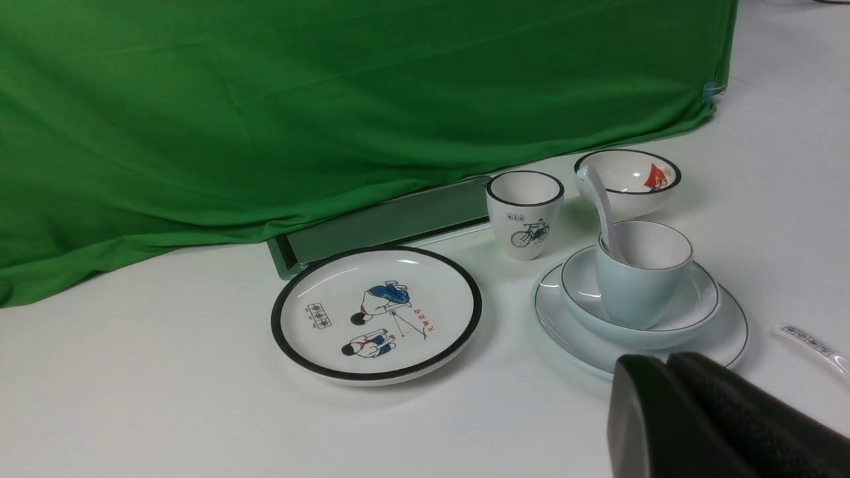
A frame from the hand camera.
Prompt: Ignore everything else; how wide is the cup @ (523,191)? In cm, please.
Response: 6.7 centimeters, roughly.

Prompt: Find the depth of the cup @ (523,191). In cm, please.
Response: It's about 62.3 centimeters away.

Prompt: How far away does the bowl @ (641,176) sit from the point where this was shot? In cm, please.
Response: Close to 69.7 centimeters.

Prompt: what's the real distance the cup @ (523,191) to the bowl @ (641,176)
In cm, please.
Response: Close to 16.7 centimeters.

